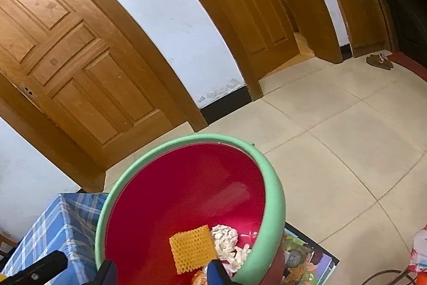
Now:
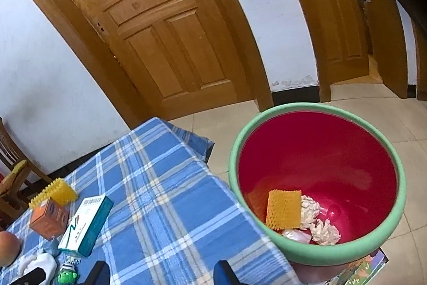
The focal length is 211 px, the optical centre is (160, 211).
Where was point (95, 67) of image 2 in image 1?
[30, 134]
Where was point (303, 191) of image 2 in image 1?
[214, 222]
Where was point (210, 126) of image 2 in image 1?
hidden
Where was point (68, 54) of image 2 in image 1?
[3, 126]
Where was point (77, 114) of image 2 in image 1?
[27, 181]
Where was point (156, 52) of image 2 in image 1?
[83, 103]
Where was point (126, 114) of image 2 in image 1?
[70, 171]
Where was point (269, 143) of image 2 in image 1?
[143, 198]
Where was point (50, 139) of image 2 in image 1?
[10, 208]
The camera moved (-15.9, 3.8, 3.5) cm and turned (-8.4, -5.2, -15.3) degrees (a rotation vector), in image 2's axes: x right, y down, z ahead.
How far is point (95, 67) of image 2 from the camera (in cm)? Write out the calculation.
Match in image 1: (30, 134)
Lens distortion: too large to triangulate
Depth by eye ≈ 102.9 cm
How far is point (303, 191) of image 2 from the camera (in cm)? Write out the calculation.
Match in image 1: (214, 222)
Lens distortion: too large to triangulate
Depth by eye ≈ 36.6 cm
